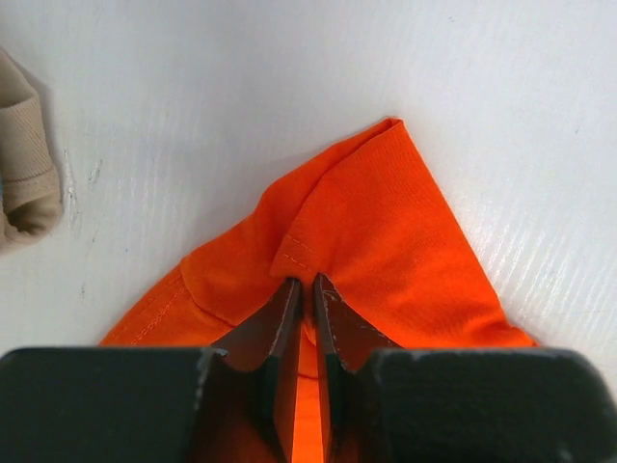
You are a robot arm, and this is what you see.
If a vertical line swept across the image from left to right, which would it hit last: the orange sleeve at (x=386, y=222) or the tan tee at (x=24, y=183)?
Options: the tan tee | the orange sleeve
the orange sleeve
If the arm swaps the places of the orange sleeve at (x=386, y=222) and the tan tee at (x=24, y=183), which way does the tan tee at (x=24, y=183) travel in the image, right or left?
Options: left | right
right
